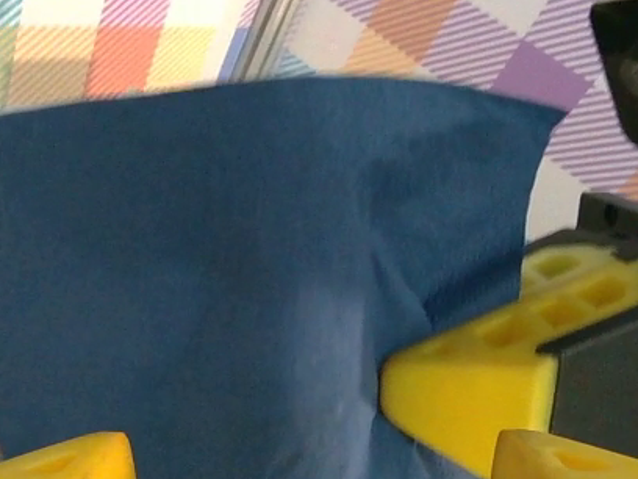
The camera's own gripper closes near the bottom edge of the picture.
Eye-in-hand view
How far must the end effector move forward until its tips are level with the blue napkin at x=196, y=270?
Close to 3.6 centimetres.
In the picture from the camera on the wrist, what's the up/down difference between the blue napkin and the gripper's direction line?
I'd say 1.4 centimetres up.
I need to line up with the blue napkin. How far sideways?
2.2 centimetres to the left or so.
